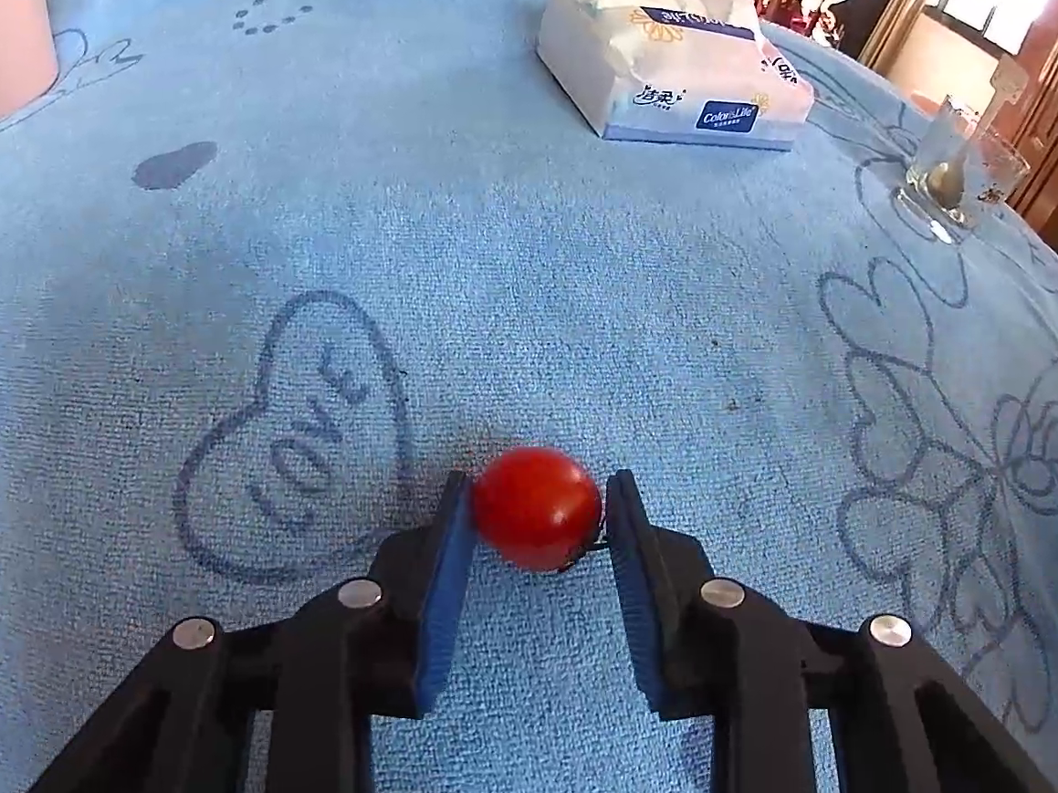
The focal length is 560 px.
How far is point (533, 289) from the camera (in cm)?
17.0
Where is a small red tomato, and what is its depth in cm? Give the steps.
Position in the image: (537, 507)
Edge pixels: (490, 461), (583, 554)
Apparent size = √((583 - 490)² + (554 - 461)²) = 132 px
Actual size ≈ 2.8 cm
Depth = focal length · actual size / apparent size = 560 · 2.8 / 132 = 11.9 cm
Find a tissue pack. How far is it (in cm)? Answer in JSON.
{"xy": [674, 61], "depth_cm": 21.9}
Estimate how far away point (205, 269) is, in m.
0.146
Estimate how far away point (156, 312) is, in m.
0.133
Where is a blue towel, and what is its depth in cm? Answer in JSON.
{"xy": [455, 216], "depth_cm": 18.2}
